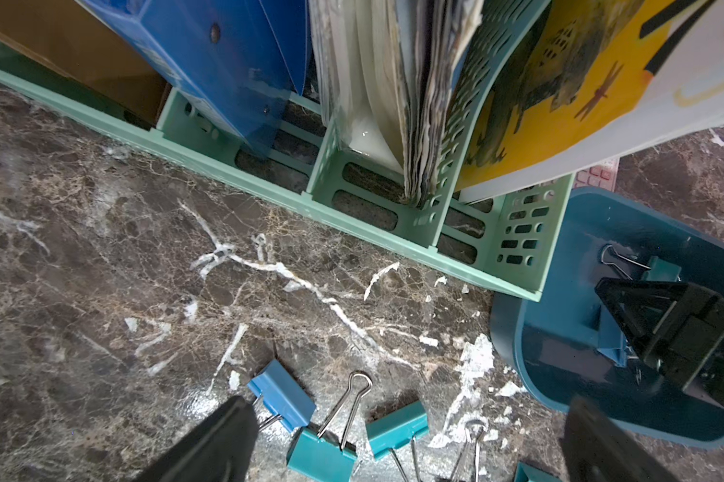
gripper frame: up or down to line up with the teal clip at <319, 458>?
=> Move the gripper down.
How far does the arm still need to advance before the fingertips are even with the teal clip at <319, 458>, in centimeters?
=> Close to 8.8cm.
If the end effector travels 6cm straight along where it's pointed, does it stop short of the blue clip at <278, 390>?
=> yes
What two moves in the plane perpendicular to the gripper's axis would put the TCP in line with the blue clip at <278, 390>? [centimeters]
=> The gripper should go 9.5cm left and 12.0cm down.
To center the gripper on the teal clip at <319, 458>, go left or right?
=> I'd say left.
